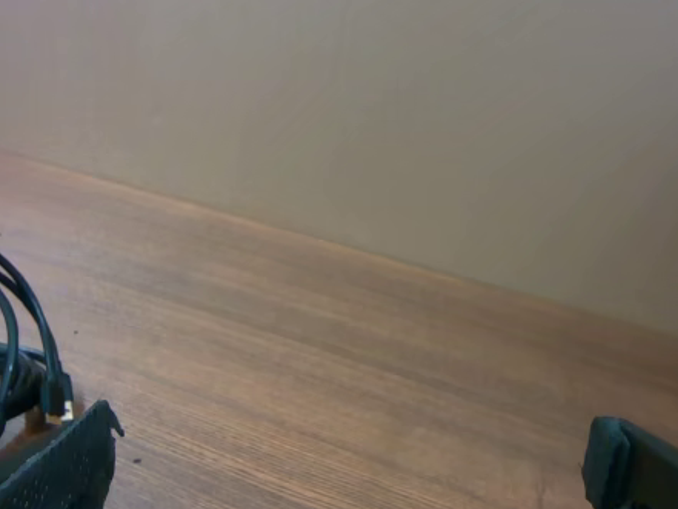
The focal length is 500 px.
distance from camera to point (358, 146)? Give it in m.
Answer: 0.604 meters
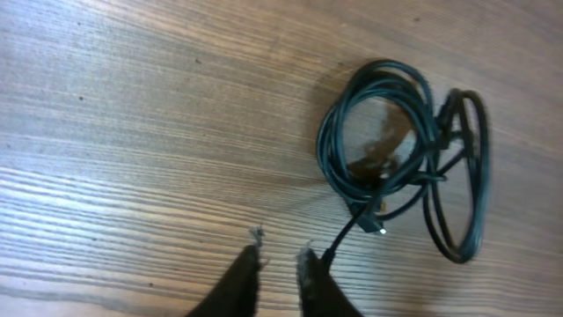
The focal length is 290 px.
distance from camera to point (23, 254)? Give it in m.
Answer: 0.231 meters
